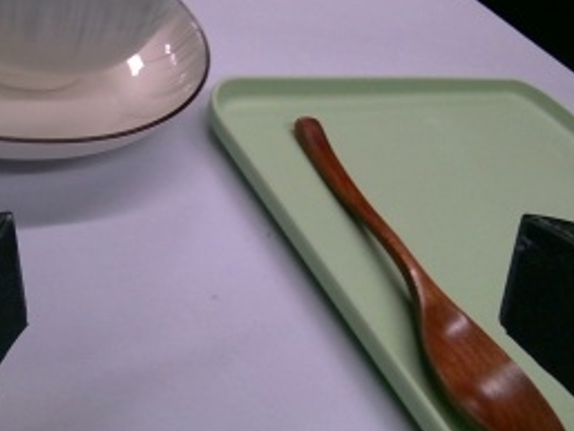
Input: How much larger is the depth of point 463,168 than that of point 374,199?
Output: About 7.0 centimetres
Input: Does this frame include the brown wooden spoon? Yes or no?
Output: Yes
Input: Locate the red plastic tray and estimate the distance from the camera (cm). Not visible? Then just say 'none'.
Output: none
Input: Where in the image do you see the white plate, and how far from the camera (in cm)? Not visible? Then just say 'none'.
Output: 74,106, 19.9 centimetres
Input: Give the pixel coordinates of the light green tray. Not visible? Then just say 'none'.
Output: 452,121
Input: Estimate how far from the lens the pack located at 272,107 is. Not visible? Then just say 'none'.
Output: none
Input: What is the depth value of point 110,307?
Output: About 15.4 centimetres
Input: What's the depth of the white bowl located at 23,5 in this frame? Not visible? Then just say 'none'.
Output: About 13.5 centimetres
